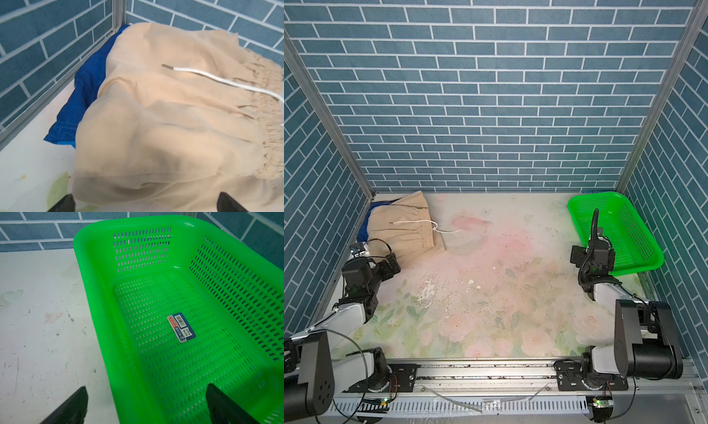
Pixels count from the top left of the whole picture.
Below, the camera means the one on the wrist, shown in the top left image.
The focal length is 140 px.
For the arm to point straight at the blue shorts at (87, 92), its up/down shift in the gripper's own frame is 1.6 centimetres up.
Centering the claw on the white drawstring at (222, 80) means moving it 11.8 centimetres right and 3.4 centimetres up.
Measured against the claw, the blue shorts at (87, 92) lies left.
Along the tool axis, the blue shorts at (87, 92) sits beyond the tool tip by 15.4 centimetres.
